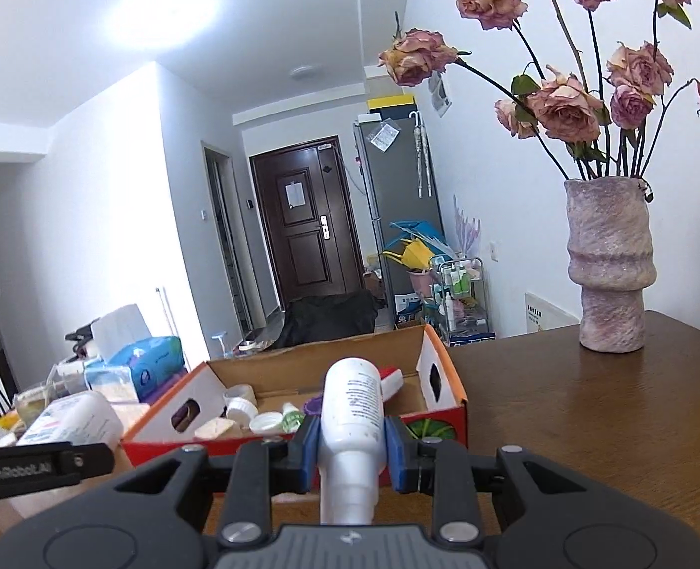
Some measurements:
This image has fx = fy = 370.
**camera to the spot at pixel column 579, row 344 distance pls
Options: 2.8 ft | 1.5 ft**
1.5 ft

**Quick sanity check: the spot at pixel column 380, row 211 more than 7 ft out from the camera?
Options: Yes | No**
Yes

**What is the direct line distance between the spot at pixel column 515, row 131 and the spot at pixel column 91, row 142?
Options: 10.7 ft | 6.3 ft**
10.7 ft

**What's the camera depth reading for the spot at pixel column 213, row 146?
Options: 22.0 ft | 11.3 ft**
11.3 ft

